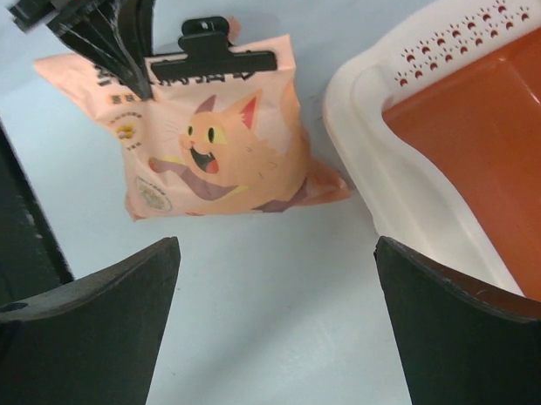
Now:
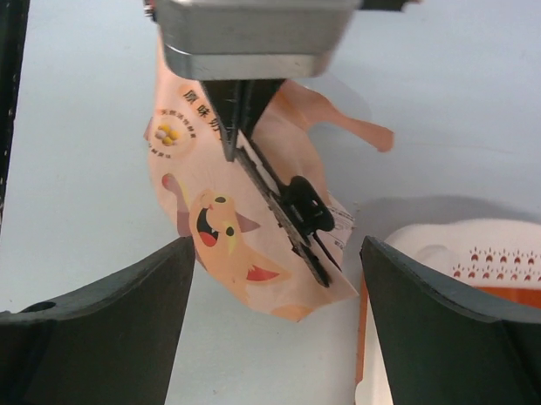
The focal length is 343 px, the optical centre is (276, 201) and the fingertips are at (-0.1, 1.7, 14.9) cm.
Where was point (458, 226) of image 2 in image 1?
[383, 40]
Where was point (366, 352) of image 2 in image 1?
[365, 200]
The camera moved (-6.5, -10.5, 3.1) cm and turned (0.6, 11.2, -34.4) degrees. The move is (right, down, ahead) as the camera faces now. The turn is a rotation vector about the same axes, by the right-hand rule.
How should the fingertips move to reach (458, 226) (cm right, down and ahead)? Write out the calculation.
Match in image 1: (383, 40)
Lens distortion: small
With the camera's turn undone = (383, 40) rotated by (-0.6, -11.2, 34.4) degrees = (382, 118)
Disparity in y = 118 - 226 = -108 px
Pixels from centre = 118 - 201 = -83 px
Depth = (focal length * move down - pixels from centre * move ahead) / disparity = (343 * (-10.5) - (-83) * 3.1) / (-108) = (-3601.5 - (-257.3)) / (-108) = -3344.2 / (-108) = 31.0 cm
Right of the camera ≈ 16.7 cm
Down from the camera ≈ 2.3 cm
From the fingertips = (right, down, depth) - fingertips = (16.7, 2.3, 31.0) - (-0.1, 1.7, 14.9) = (16.8, 0.6, 16.1) cm
Between the fingers? no
